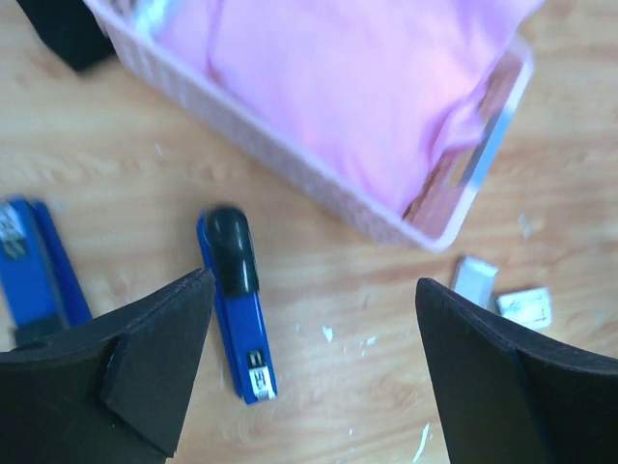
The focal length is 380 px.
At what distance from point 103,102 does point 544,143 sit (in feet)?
1.502

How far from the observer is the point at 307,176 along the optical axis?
0.943 ft

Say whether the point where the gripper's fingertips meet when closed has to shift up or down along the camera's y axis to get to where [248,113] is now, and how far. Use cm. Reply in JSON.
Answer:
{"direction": "up", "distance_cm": 9.7}

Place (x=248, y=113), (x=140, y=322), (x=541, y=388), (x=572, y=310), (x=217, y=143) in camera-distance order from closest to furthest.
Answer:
(x=541, y=388) < (x=140, y=322) < (x=248, y=113) < (x=217, y=143) < (x=572, y=310)

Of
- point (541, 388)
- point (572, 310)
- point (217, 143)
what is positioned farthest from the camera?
point (572, 310)

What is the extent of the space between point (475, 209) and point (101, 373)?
1.272 feet

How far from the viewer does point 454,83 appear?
32.5 centimetres

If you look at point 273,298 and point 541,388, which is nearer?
point 541,388

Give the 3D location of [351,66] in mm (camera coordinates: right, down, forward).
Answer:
(29, -134, 299)

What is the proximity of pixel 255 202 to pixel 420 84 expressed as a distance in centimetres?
17.2

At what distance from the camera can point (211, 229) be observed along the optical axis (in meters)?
0.251

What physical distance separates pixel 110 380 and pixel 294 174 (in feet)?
0.784

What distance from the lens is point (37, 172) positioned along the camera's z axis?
10.70 inches

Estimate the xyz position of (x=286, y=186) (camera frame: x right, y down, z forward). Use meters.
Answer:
(-0.025, -0.043, 0.331)

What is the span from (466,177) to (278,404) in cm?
23.8

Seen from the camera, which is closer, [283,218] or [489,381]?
[489,381]

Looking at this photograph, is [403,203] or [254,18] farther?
[403,203]

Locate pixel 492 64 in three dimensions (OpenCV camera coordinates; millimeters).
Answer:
(153, -147, 322)

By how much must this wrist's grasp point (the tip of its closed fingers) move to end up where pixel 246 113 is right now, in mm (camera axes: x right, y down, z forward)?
(-43, -97, 94)

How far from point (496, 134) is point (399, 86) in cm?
8.9

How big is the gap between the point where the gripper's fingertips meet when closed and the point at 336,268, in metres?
0.189

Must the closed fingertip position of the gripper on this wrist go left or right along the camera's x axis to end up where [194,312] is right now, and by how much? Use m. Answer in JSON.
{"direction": "left", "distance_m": 0.040}

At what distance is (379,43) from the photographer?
305mm

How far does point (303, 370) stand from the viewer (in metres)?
0.318

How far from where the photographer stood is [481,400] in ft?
0.294

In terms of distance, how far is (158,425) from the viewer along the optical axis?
0.330ft

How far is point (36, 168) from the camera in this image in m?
0.272
